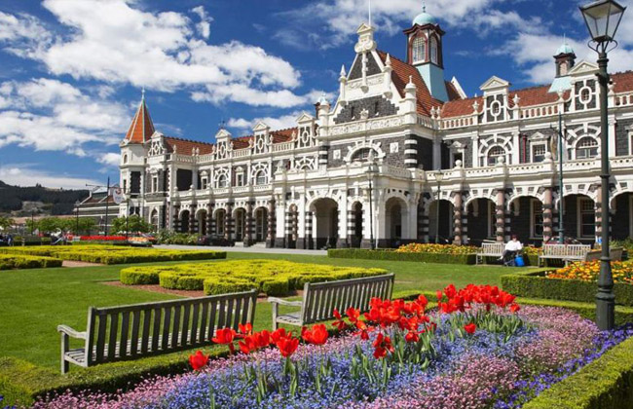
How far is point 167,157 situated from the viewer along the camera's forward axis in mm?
61219

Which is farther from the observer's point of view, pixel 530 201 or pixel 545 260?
pixel 530 201

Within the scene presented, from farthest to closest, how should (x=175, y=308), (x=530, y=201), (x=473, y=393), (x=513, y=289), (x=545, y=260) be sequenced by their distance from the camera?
(x=530, y=201), (x=545, y=260), (x=513, y=289), (x=175, y=308), (x=473, y=393)

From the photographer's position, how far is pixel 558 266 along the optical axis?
23938 mm

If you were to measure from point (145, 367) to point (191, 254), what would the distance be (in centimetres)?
2206

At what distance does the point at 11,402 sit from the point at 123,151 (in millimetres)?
65866

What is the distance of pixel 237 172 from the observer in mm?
58469

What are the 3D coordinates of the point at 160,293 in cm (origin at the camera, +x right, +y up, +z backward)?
(-426, -243, -1403)

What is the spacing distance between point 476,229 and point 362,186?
9.59 meters

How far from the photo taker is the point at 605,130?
883cm

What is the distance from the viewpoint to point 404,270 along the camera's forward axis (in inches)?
853

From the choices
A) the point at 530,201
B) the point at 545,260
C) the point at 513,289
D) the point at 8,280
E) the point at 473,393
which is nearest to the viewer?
the point at 473,393

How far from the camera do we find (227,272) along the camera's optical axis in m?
16.1

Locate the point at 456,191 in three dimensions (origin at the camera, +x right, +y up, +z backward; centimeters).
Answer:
(1033, 97, -3803)

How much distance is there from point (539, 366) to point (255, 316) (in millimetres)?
5839

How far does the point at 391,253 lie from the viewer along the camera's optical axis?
2797 centimetres

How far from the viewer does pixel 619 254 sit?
19.5 meters

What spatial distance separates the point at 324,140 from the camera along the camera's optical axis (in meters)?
45.2

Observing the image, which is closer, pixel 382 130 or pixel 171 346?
pixel 171 346

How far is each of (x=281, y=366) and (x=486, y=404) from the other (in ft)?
7.03

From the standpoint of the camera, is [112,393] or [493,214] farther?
[493,214]

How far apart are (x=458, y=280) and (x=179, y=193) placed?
4674cm

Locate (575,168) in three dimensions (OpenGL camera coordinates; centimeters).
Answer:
(1653, 227, -3288)
